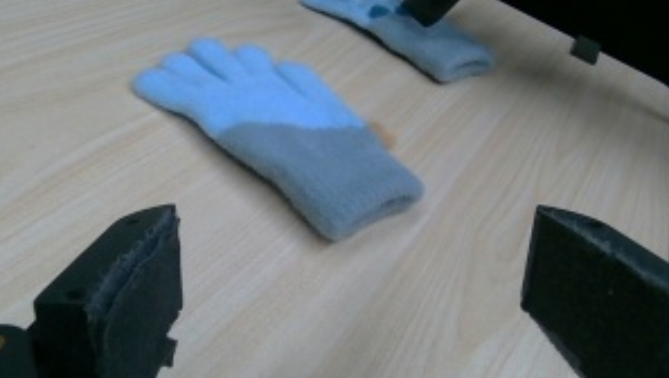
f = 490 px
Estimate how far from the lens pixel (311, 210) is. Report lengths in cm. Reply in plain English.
Pixel (311, 210) has a depth from the camera of 18.0 cm.

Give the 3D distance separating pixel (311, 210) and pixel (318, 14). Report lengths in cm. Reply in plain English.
The 3D distance between pixel (311, 210) and pixel (318, 14) comes to 19.0 cm.

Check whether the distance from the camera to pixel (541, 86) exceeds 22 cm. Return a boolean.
True

